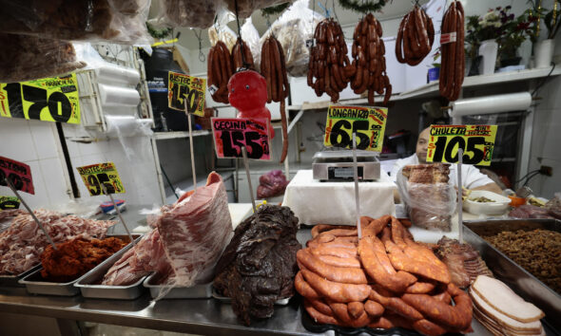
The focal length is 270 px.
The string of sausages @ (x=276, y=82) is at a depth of 51.2 in.
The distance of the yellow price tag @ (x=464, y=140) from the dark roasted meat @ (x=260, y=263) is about 29.6 in.
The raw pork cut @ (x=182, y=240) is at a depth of 29.2 in.
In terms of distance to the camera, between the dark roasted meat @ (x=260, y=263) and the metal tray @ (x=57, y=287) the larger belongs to the metal tray.
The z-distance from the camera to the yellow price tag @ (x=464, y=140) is 34.8 in.
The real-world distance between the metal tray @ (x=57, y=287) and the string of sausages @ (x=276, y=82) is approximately 44.4 in.
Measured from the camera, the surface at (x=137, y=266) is 33.7 in away.
